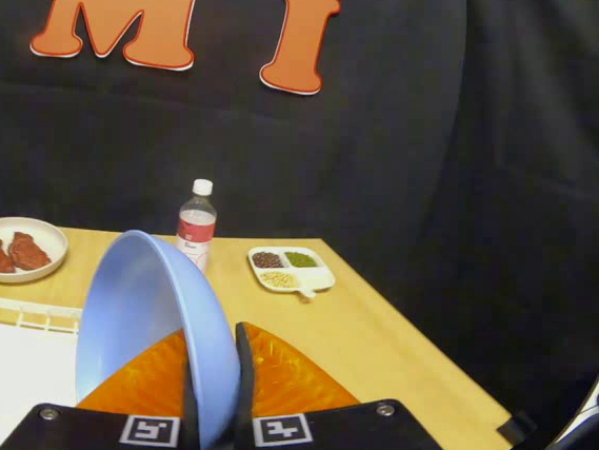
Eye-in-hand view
1. Give me the depth of the wooden table near (374, 359).
475 millimetres
2. Give me the depth of the point at (43, 252).
463 millimetres
3. Give me the depth of the point at (502, 204).
821 millimetres
4. Give me the depth of the point at (324, 64).
701 millimetres
5. Give me the depth of the point at (344, 113).
774 millimetres
6. Give me the depth of the point at (183, 348).
121 millimetres
7. What's the distance from my viewpoint to the point at (155, 1)?
498 millimetres
